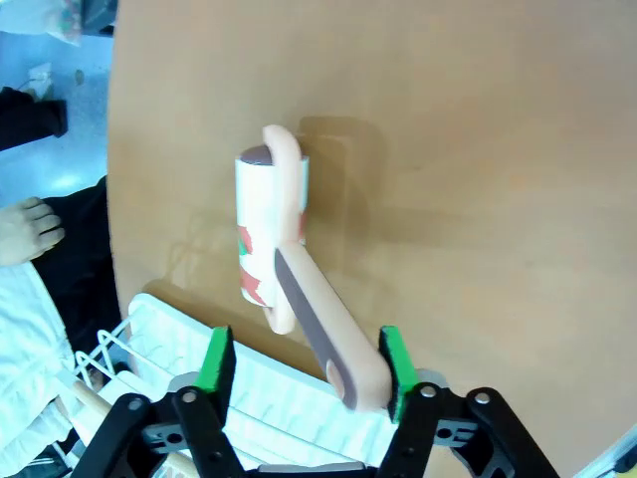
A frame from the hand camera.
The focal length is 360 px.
- does the camera sit more than 17 cm from the surface at [581, 393]
(a) Yes
(b) No
- a
- Estimate how far from the lens the surface at [541, 226] is.
(a) 10.4 cm
(b) 43.0 cm
(c) 87.2 cm
(d) 21.2 cm
- d
- Compute the norm of the vector from the surface at [598, 268] to the surface at [438, 286].
(a) 12.7 cm
(b) 6.2 cm
(c) 8.9 cm
(d) 18.1 cm
- a
